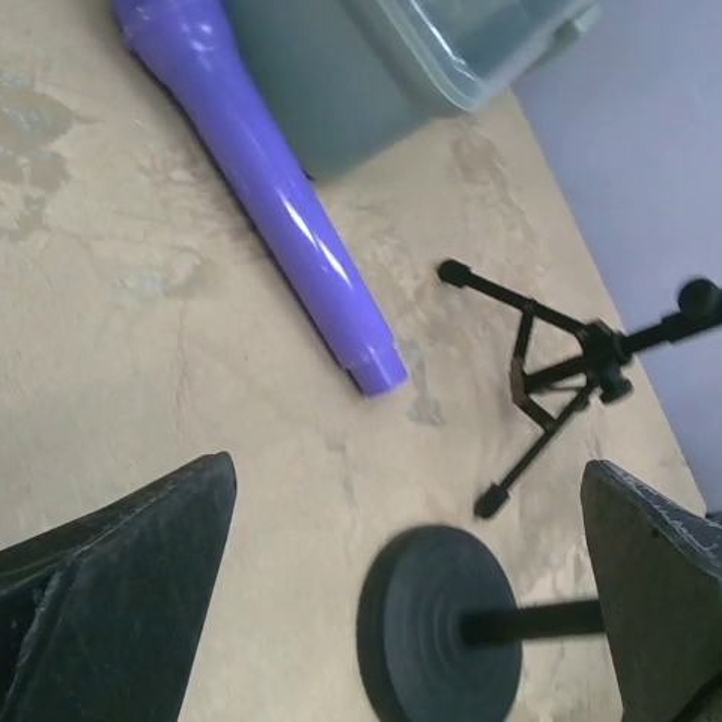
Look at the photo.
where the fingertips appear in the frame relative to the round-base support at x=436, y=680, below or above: above
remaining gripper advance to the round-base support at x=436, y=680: 0.4 inches
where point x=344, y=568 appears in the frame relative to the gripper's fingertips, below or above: below
